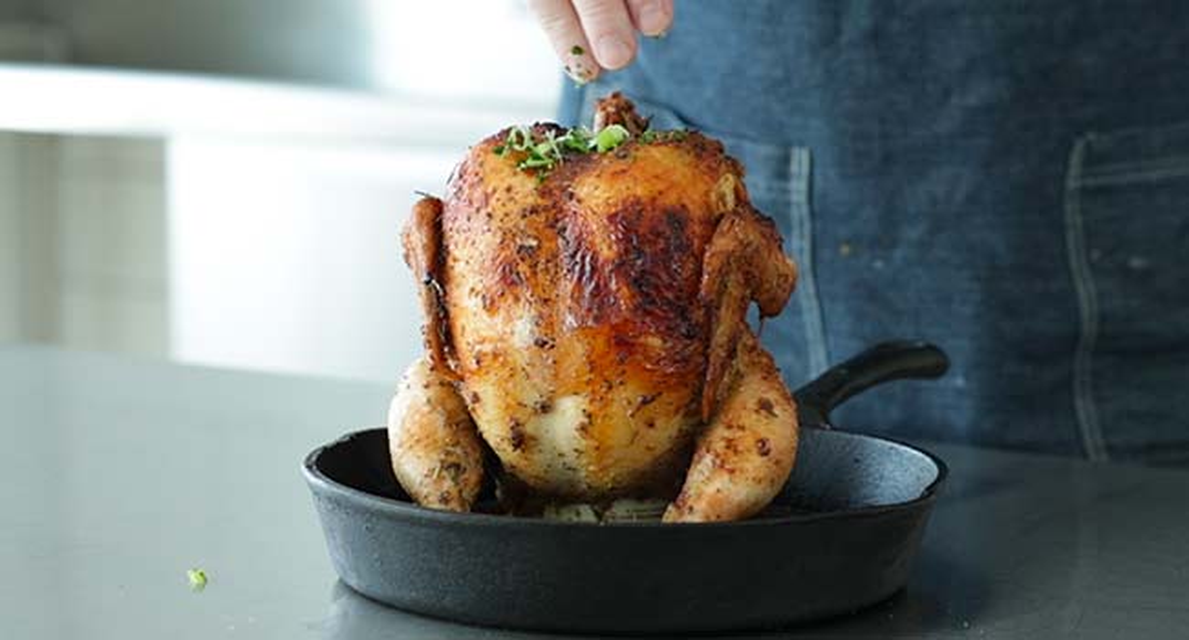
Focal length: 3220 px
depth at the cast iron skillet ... 1.25 metres
